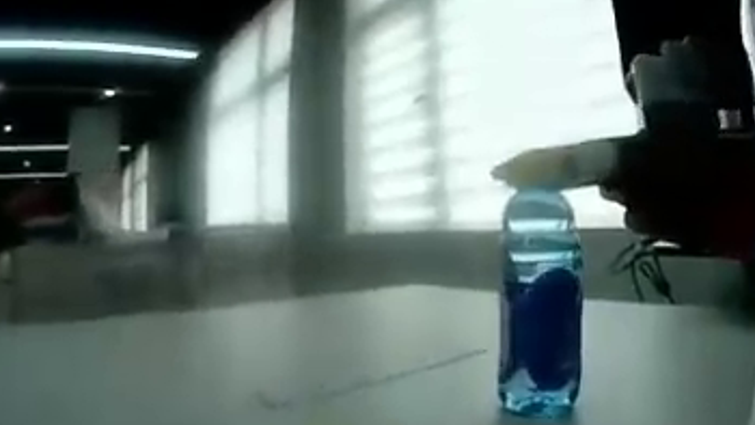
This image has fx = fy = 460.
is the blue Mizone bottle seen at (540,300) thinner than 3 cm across No.
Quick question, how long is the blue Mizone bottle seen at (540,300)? 17.7 cm.
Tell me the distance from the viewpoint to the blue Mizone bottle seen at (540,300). 33.4 cm.
